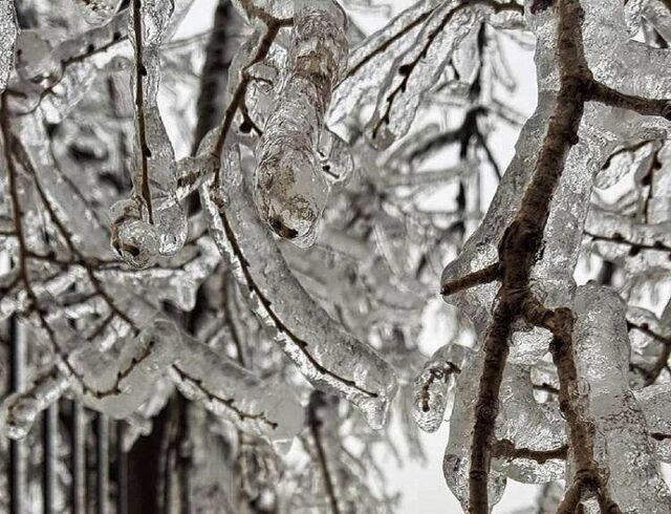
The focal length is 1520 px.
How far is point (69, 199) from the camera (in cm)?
99.8
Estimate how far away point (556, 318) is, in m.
0.576
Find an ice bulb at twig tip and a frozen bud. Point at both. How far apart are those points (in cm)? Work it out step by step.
Ice bulb at twig tip: pixel (133, 235), depth ≈ 64.9 cm
Frozen bud: pixel (437, 385), depth ≈ 71.2 cm
Gap across the image ≈ 15.1 cm
Depth gap = 71.2 - 64.9 = 6.3 cm
Straight-line distance = √(gap across the image² + depth gap²) = √(15.1² + 6.3²) = 16.4 cm
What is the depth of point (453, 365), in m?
0.729
